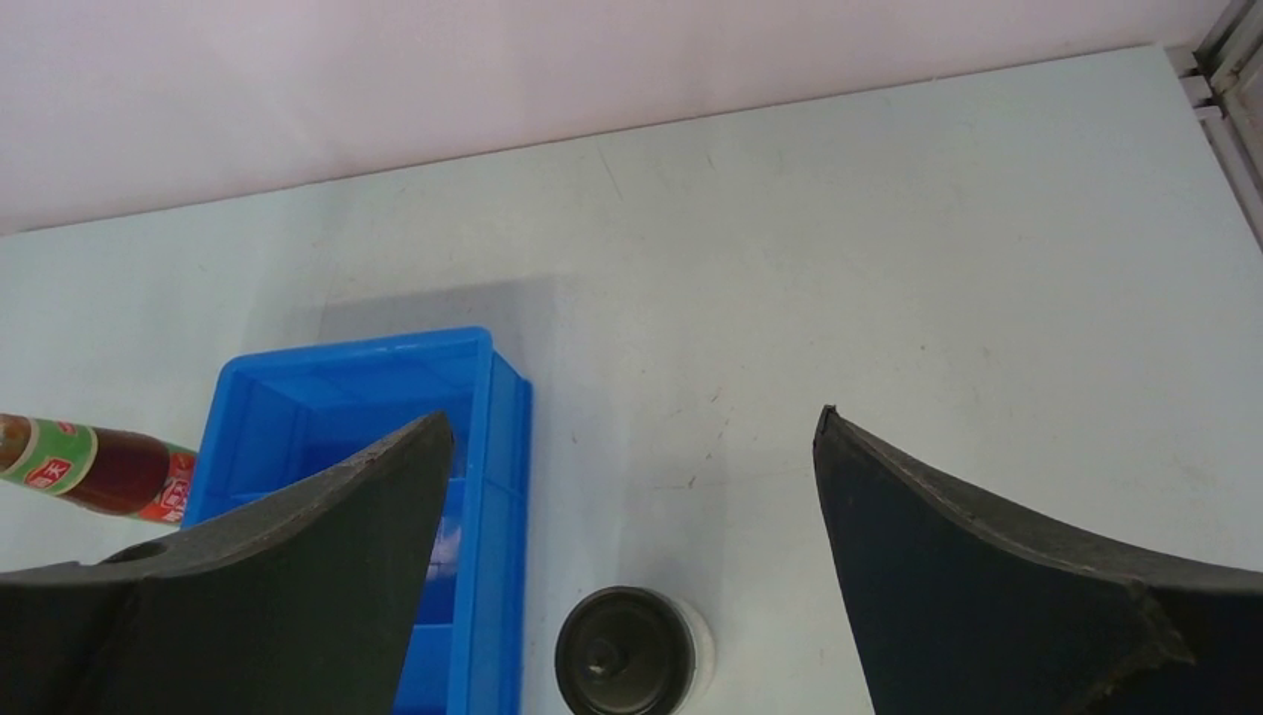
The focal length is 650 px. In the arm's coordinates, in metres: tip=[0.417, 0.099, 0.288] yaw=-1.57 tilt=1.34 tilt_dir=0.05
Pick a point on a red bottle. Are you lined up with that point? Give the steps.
Red bottle: pixel (119, 472)
Where the gripper would land, going straight down: (735, 574)
Error right in the picture ≈ -0.360 m
Error up in the picture ≈ 0.055 m
Picture right, in the arm's axes = (cos(yaw), sin(yaw)) = (cos(-1.57), sin(-1.57)) = (0.001, -1.000)
Picture up, in the arm's axes = (-sin(yaw), cos(yaw)) = (1.000, 0.001)
Move = error right × picture right + error up × picture up = -0.360 × (0.001, -1.000) + 0.055 × (1.000, 0.001) = (0.055, 0.360) m
Target = tip + move = (0.417, 0.099) + (0.055, 0.360) = (0.472, 0.459) m
Distance to move = √(0.055² + 0.360²) = 0.364 m
Lined up (within 0.02 m)? 0.364 ≥ 0.02, so no
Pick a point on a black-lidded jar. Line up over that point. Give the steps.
Black-lidded jar: pixel (633, 663)
Where the gripper would land, going straight down: (735, 574)
Error right in the picture ≈ -0.037 m
Error up in the picture ≈ -0.049 m
Picture right, in the arm's axes = (cos(yaw), sin(yaw)) = (cos(-1.57), sin(-1.57)) = (0.001, -1.000)
Picture up, in the arm's axes = (-sin(yaw), cos(yaw)) = (1.000, 0.001)
Move = error right × picture right + error up × picture up = -0.037 × (0.001, -1.000) + (-0.049) × (1.000, 0.001) = (-0.049, 0.037) m
Target = tip + move = (0.417, 0.099) + (-0.049, 0.037) = (0.368, 0.136) m
Distance to move = √((-0.049)² + 0.037²) = 0.061 m
Lined up before moving (within 0.02 m)? 0.061 ≥ 0.02, so no
